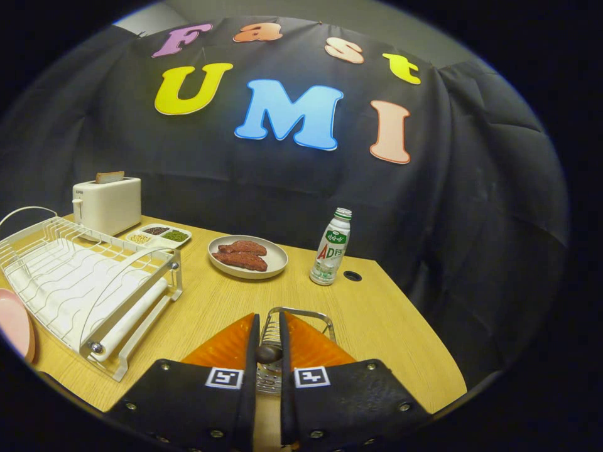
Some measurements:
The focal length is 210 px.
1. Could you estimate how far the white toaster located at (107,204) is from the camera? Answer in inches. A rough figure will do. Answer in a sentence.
The estimated depth of the white toaster located at (107,204) from the camera is 14 inches.
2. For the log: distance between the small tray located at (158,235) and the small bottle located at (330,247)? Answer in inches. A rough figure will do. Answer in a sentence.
The small tray located at (158,235) and the small bottle located at (330,247) are 18 inches apart.
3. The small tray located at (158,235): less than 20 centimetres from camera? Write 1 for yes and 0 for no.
0
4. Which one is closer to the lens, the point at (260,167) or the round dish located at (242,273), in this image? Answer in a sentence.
Of the point at (260,167) and the round dish located at (242,273), the camera is closer to the round dish located at (242,273).
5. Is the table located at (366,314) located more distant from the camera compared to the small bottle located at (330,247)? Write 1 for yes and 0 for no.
0
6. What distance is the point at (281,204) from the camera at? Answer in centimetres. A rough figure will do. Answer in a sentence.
The range from the camera to the point at (281,204) is 69 centimetres.
